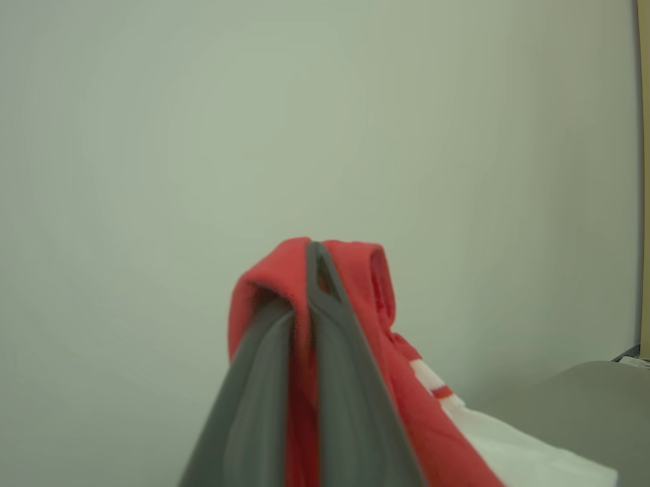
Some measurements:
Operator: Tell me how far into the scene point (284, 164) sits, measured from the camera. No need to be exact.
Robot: 25 in
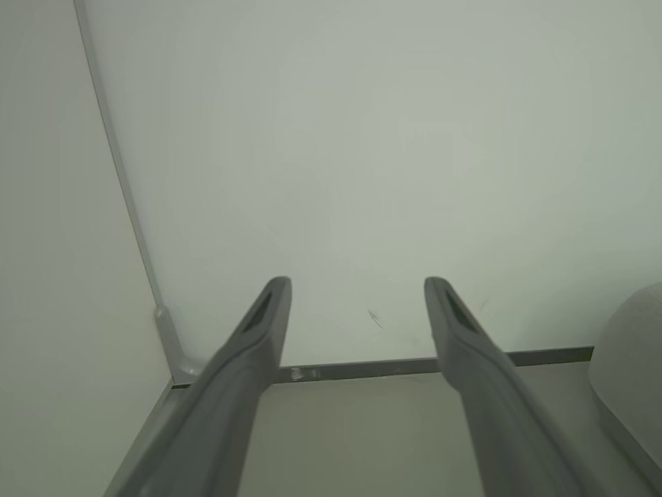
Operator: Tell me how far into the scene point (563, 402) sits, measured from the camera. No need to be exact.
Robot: 28 in
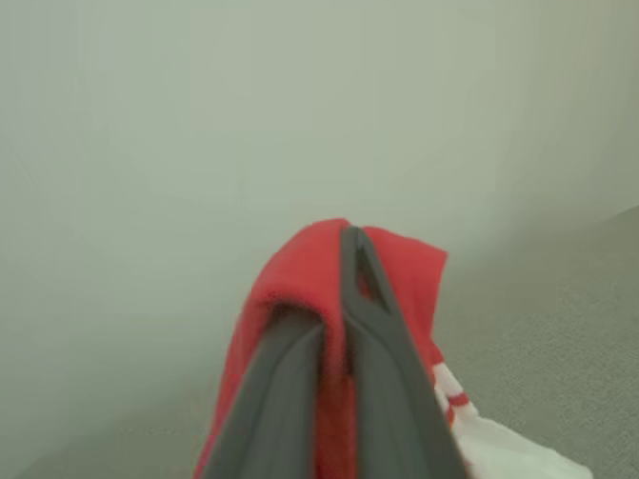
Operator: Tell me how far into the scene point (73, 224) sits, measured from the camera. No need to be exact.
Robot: 21 in
